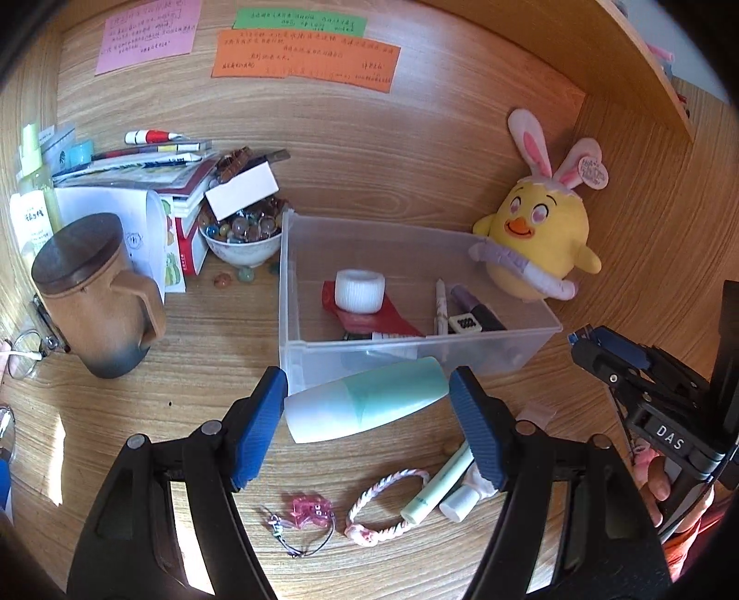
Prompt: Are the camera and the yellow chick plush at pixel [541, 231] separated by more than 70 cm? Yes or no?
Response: No.

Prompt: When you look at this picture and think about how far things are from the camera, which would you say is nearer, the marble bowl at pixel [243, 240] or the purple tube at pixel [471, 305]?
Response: marble bowl

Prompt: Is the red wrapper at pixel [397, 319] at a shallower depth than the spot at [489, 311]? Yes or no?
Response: Yes.

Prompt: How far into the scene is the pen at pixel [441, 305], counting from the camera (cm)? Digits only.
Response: 30.9

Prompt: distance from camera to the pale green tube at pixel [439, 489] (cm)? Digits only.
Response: 15.8

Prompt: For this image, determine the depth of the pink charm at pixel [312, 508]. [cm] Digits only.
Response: 14.5

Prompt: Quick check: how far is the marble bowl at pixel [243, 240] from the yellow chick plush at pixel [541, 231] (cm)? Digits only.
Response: 34.7

